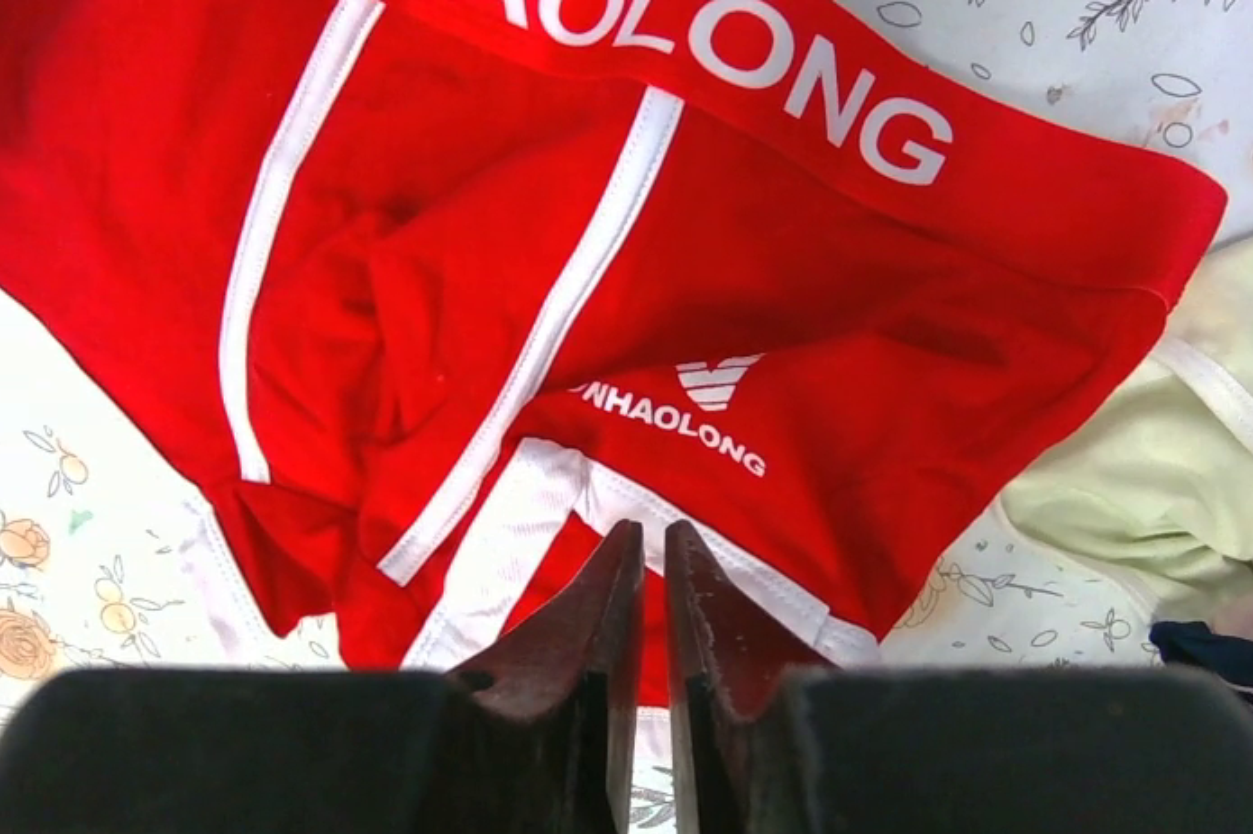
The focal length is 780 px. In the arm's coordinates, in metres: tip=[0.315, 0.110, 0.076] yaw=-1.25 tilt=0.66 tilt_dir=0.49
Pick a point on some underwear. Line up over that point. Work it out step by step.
Underwear: at (507, 271)
Spot straight below the gripper: (679, 472)
Error right in the picture ≈ -0.043 m
Error up in the picture ≈ 0.049 m
Picture right, in the arm's axes = (cos(yaw), sin(yaw)) = (cos(-1.25), sin(-1.25)) = (0.315, -0.949)
Picture up, in the arm's axes = (-sin(yaw), cos(yaw)) = (0.949, 0.315)
Move = error right × picture right + error up × picture up = -0.043 × (0.315, -0.949) + 0.049 × (0.949, 0.315) = (0.033, 0.056) m
Goal = tip + move = (0.315, 0.110) + (0.033, 0.056) = (0.348, 0.166) m
Length of the move = √(0.033² + 0.056²) = 0.065 m
Already lined up (within 0.02 m)? 0.065 ≥ 0.02, so no
